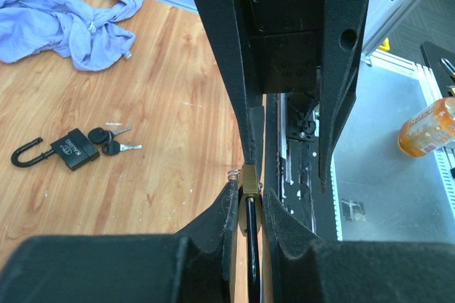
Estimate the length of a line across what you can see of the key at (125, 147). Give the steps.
Real size ≈ 6.4 cm
Edge pixels: (102, 147), (141, 147)
Size in the image = 141 − 102 = 39 px
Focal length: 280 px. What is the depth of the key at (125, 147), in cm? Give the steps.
Distance = focal length × real size ÷ size in the image = 280 × 6.4 ÷ 39 = 45.9 cm
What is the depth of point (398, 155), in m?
0.717
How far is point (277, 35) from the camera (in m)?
0.164
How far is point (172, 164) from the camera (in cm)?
50.5
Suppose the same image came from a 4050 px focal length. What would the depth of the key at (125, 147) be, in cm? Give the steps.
Distance = focal length × real size ÷ size in the image = 4050 × 6.4 ÷ 39 = 664.6 cm
